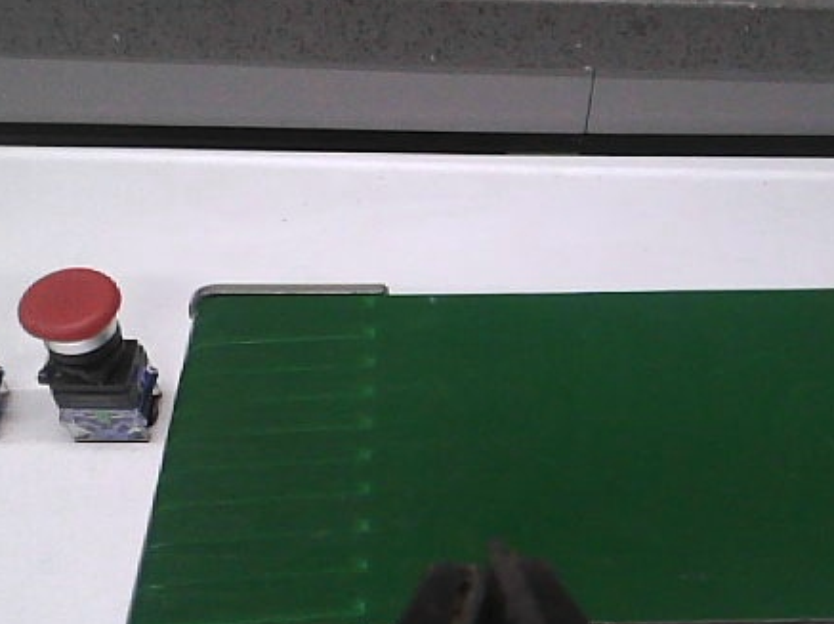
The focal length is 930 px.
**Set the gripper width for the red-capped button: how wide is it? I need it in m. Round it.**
0.04 metres

